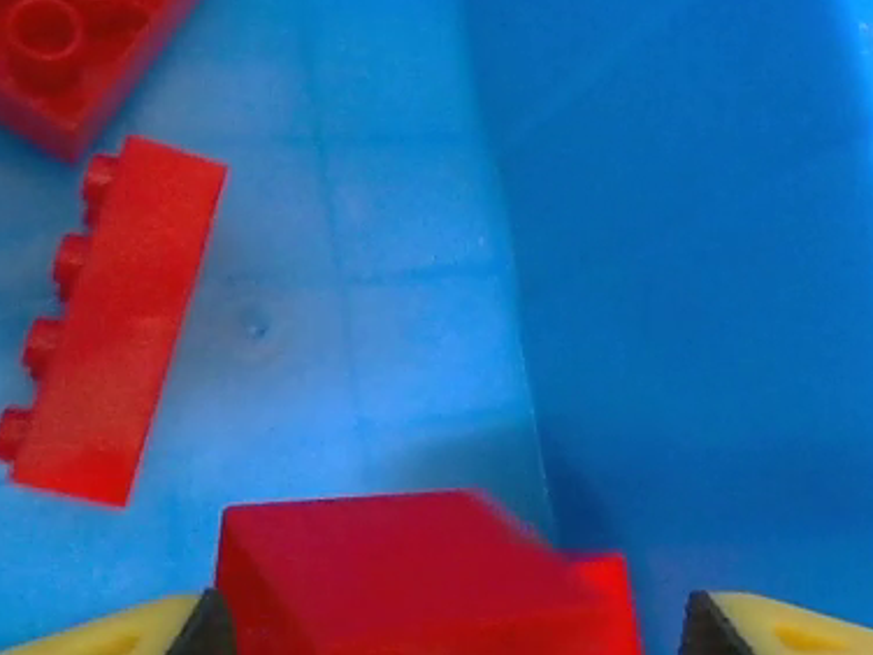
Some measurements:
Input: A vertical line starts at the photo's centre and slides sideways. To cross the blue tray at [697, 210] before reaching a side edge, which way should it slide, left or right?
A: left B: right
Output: B
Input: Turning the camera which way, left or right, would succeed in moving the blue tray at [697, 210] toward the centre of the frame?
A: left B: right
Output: B
